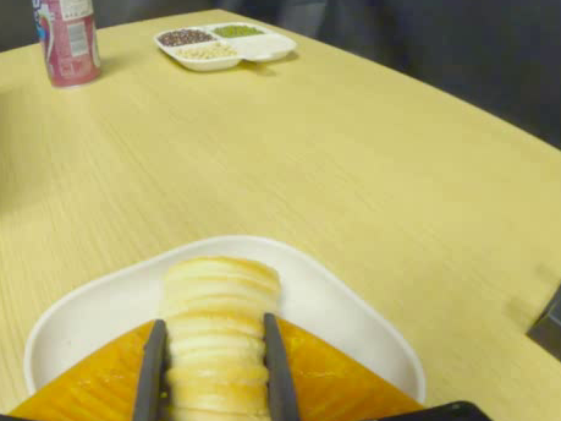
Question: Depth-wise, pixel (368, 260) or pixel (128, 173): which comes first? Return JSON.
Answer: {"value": "pixel (368, 260)"}

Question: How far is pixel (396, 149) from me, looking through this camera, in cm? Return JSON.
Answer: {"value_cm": 30.2}

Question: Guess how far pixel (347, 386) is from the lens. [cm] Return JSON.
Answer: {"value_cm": 10.1}

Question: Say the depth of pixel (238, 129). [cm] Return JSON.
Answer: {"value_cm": 31.6}

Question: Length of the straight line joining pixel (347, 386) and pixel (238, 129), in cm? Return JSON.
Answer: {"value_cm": 25.8}

